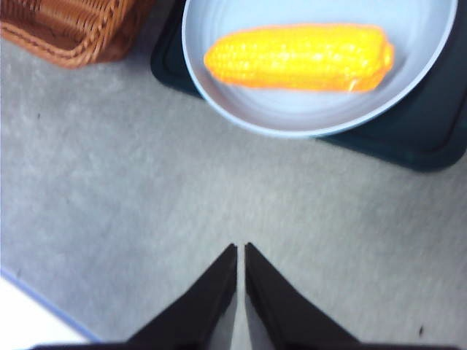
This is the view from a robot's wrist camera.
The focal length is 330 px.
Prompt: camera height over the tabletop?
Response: 25.5 centimeters

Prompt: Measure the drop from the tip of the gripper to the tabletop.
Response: 13.4 centimeters

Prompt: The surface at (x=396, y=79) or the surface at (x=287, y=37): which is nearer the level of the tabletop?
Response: the surface at (x=396, y=79)

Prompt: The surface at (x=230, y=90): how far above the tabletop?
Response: 1.7 centimeters

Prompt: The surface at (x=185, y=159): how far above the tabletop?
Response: 0.0 centimeters

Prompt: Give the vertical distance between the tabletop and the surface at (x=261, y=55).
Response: 4.8 centimeters

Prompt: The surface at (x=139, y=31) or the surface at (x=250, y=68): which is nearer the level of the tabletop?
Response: the surface at (x=139, y=31)

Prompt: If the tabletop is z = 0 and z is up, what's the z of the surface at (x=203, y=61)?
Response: 2.6 centimeters

